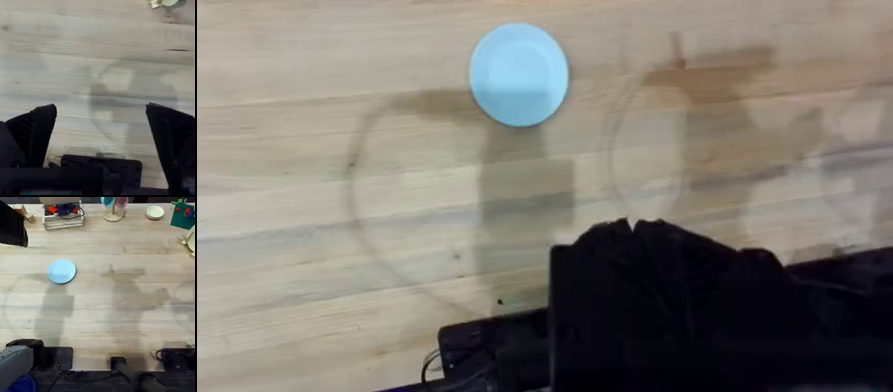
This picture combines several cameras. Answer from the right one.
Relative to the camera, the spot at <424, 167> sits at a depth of 47cm.
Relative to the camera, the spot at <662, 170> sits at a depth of 52cm.
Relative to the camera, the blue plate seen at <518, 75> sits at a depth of 46cm.
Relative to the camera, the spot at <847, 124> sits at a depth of 56cm.
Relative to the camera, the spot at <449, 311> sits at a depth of 50cm.
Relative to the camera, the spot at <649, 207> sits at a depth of 53cm.
